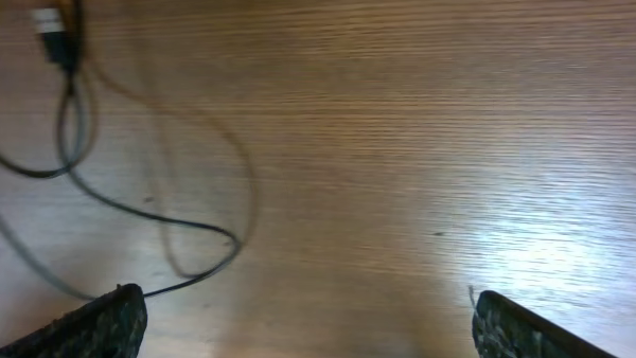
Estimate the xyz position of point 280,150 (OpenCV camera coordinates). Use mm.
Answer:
(-23, -17, 212)

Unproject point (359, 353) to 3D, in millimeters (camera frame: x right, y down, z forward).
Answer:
(32, 134, 263)

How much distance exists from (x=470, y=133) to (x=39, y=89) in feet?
0.896

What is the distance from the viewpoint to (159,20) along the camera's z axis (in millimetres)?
195

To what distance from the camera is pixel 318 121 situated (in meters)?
0.202

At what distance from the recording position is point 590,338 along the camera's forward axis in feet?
0.744

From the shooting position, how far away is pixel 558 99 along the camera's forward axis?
17.8 centimetres

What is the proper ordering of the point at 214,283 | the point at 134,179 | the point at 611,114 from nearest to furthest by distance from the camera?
the point at 611,114 → the point at 134,179 → the point at 214,283

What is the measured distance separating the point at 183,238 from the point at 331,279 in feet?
0.363

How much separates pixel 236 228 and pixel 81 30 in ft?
0.511

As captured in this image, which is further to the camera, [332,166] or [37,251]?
[37,251]

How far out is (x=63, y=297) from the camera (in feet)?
0.967

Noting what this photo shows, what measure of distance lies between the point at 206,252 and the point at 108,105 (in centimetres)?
11.9

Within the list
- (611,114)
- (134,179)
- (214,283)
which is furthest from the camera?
(214,283)

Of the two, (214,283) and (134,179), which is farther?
(214,283)

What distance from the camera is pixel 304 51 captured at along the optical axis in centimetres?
18.9

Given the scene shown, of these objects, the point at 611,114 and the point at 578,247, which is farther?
the point at 578,247

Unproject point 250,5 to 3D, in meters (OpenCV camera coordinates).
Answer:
(-0.036, -0.094, 0.184)

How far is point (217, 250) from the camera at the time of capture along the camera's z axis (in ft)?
0.815

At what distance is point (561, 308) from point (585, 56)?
0.155 m

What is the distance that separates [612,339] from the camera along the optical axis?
224 mm

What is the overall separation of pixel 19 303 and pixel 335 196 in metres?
0.315

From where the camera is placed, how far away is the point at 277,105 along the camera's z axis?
202mm
